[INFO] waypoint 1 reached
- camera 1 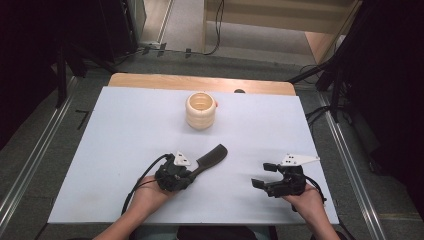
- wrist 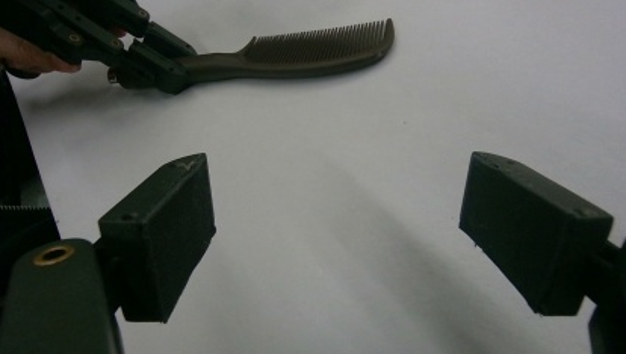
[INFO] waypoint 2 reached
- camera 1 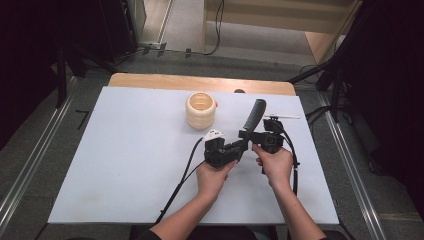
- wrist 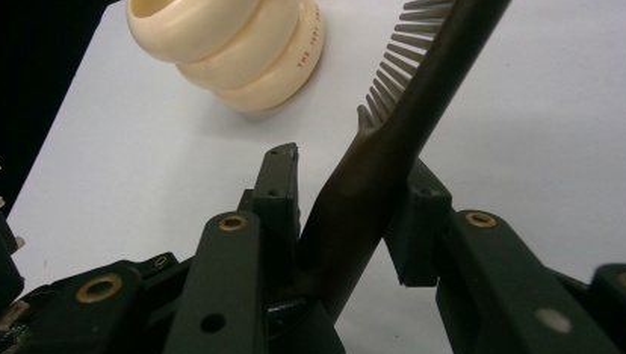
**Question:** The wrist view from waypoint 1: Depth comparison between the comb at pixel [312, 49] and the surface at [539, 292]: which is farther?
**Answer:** The comb at pixel [312, 49]

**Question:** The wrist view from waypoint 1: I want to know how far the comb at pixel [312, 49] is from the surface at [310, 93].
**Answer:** Roughly 1.4 in

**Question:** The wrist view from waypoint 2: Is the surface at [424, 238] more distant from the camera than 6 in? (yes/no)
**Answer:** No

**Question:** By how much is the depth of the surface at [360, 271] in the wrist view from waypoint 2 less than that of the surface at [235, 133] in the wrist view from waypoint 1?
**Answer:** 4.4 in

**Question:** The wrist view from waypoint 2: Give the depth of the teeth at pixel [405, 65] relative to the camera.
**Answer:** Roughly 3.2 in

